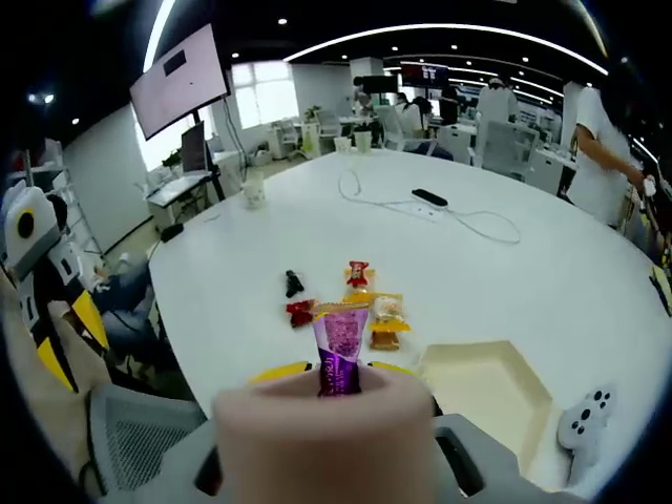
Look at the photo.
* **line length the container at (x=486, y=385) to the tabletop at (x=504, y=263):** 26 centimeters
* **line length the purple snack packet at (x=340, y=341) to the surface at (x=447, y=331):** 21 centimeters
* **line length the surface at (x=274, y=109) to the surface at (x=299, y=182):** 484 centimeters
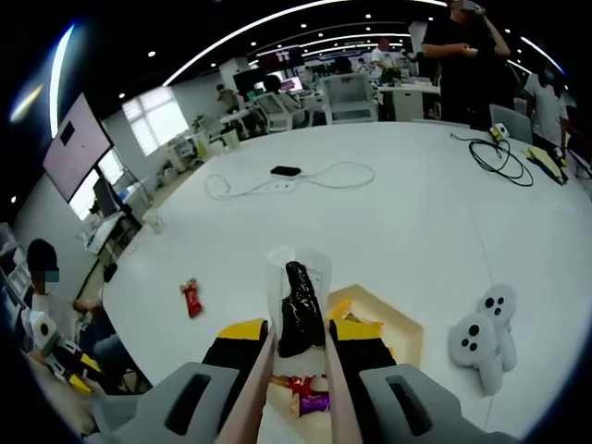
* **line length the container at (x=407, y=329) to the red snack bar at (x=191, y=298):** 38 centimeters
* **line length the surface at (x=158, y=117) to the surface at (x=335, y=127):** 515 centimeters
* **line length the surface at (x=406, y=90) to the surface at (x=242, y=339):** 279 centimeters
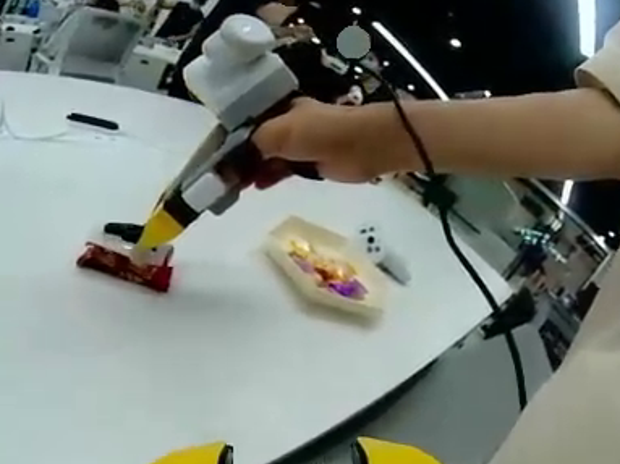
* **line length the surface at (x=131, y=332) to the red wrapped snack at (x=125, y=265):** 7 centimeters
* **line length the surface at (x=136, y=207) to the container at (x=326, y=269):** 28 centimeters
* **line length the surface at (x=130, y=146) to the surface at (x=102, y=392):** 52 centimeters
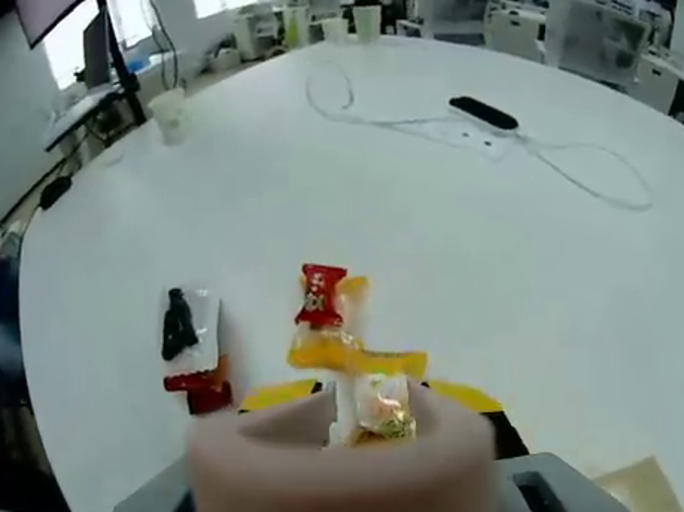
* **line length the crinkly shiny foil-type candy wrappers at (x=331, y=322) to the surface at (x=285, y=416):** 12 centimeters
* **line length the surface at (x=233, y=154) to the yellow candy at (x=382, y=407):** 39 centimeters
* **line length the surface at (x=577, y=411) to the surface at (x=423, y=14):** 211 centimeters
